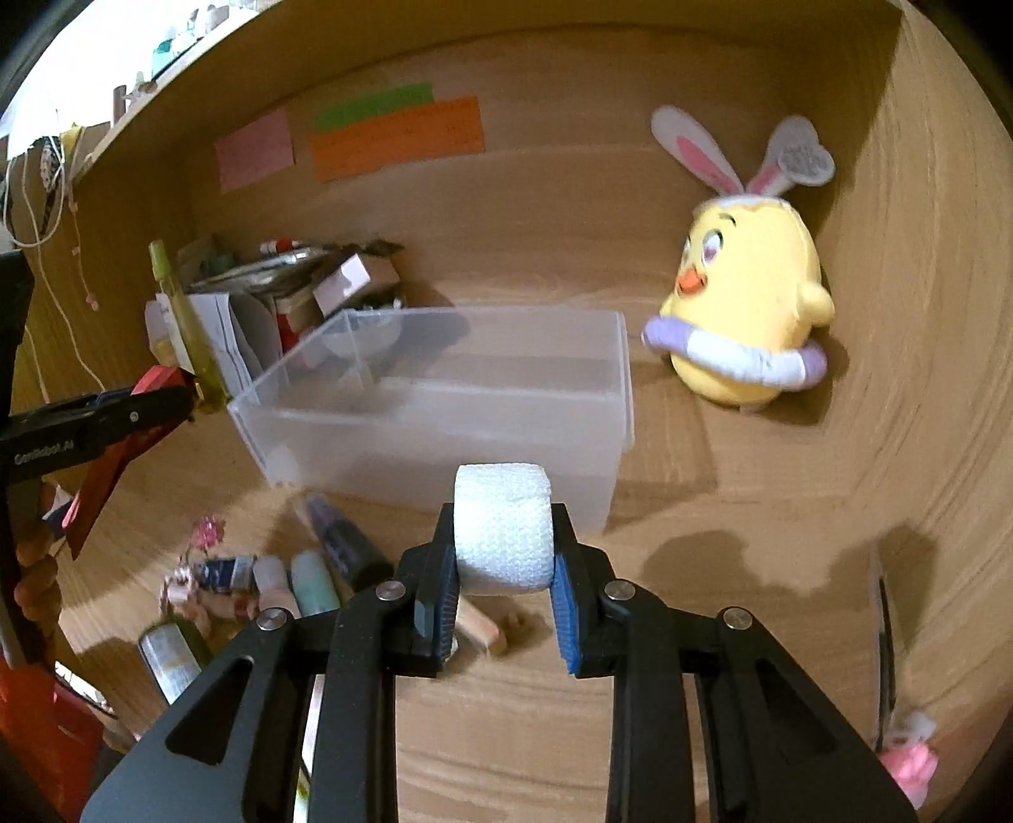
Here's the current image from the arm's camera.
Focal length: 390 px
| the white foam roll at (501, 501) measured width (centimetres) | 2.5 |
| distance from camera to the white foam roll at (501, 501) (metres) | 0.101 |
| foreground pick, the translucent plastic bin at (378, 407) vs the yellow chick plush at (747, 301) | yellow chick plush |
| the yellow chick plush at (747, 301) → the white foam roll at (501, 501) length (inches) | 9.3 |
